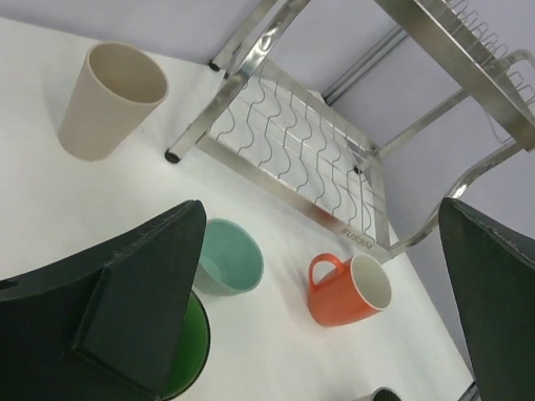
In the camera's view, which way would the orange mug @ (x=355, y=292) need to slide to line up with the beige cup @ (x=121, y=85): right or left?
Left

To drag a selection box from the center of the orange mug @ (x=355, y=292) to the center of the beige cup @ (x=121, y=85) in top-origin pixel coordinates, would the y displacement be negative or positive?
Negative

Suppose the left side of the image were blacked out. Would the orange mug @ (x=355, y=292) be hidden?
No

